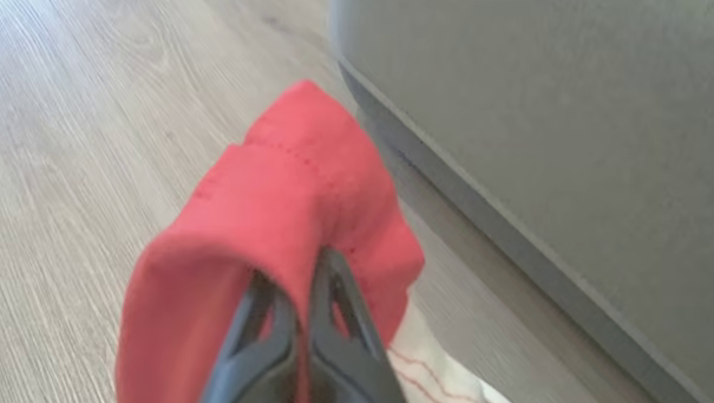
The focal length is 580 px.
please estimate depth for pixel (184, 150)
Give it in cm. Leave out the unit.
61.7
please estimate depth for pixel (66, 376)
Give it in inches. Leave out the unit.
18.2
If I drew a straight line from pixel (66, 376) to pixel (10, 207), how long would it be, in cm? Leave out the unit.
19.6
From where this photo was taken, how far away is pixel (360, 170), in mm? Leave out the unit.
106
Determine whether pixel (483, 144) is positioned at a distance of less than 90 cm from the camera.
yes
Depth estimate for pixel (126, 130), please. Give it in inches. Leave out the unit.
24.7
